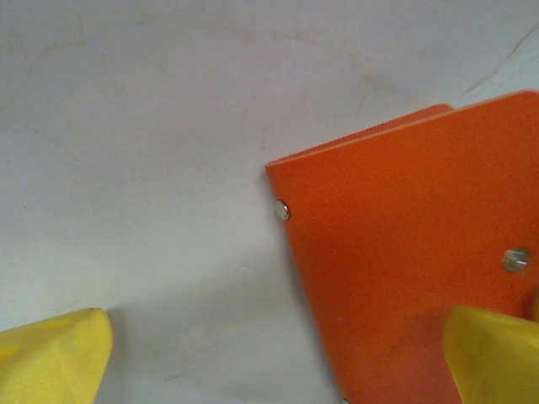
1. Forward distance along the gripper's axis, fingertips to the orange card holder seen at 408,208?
1.9 cm
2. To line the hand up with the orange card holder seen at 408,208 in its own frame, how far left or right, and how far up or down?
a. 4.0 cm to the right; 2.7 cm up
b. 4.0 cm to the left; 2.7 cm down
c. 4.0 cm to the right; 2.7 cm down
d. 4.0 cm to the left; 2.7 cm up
a. 4.0 cm to the right; 2.7 cm up
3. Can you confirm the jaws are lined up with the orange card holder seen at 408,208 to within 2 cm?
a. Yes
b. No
b. No
